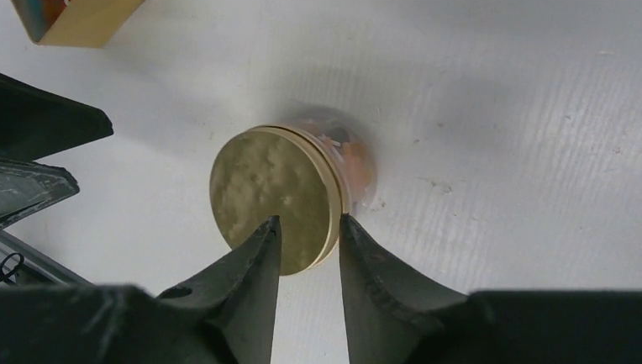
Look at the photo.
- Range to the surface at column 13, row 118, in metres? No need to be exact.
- 0.21 m
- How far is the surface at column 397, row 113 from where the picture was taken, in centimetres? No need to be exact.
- 23 cm
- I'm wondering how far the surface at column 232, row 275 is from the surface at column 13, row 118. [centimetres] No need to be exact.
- 21 cm
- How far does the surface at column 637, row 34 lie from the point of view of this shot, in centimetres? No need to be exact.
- 17 cm
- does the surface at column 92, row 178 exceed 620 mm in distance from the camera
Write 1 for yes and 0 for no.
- 0
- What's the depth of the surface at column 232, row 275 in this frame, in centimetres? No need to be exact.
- 8 cm
